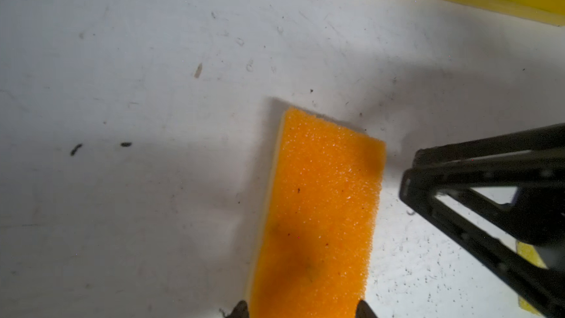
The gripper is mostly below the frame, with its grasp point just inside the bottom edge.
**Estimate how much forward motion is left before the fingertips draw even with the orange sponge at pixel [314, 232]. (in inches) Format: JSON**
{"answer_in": 1.5}

